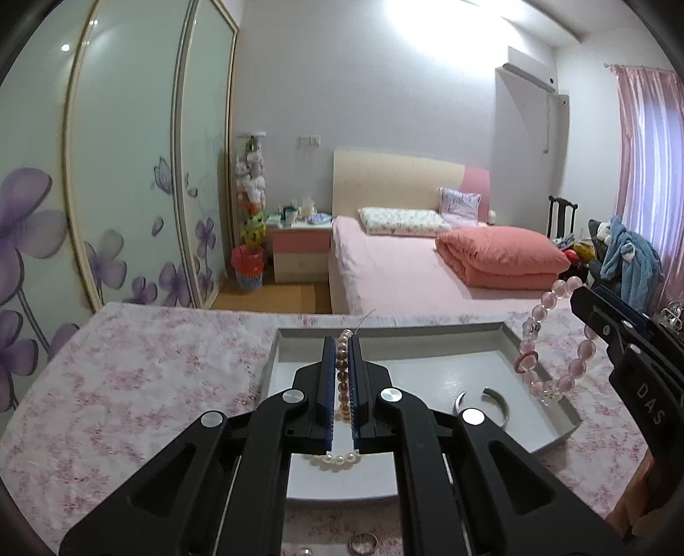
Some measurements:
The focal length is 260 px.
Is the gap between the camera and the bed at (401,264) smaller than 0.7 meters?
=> No.
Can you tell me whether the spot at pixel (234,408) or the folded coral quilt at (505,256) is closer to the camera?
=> spot at pixel (234,408)
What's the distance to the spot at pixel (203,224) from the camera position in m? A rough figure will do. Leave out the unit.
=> 1.6
